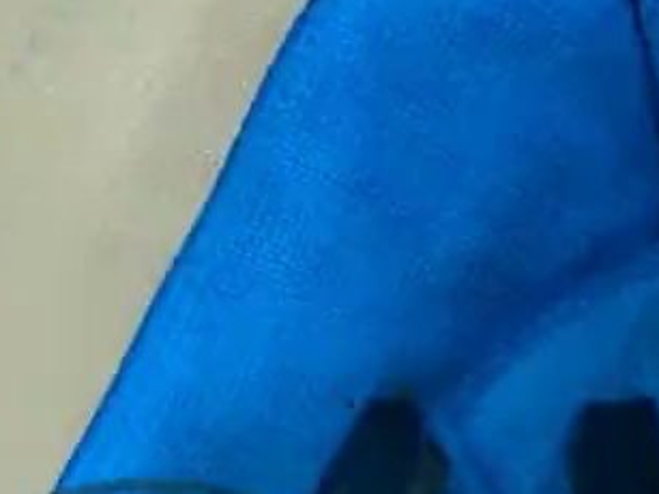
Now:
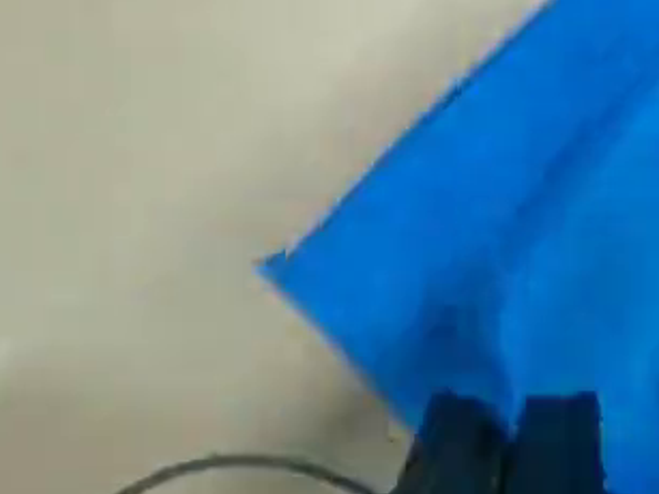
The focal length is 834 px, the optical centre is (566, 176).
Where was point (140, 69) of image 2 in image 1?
out of view
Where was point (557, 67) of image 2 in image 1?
out of view
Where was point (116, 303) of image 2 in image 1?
out of view
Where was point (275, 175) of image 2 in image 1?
out of view
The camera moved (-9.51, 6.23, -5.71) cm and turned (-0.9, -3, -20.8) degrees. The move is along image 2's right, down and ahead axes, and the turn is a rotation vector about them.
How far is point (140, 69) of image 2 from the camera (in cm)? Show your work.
Match in image 1: out of view, so can't triangulate
Estimated depth ≈ 22.2 cm
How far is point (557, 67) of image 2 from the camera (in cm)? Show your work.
Match in image 1: out of view, so can't triangulate
Estimated depth ≈ 22.3 cm
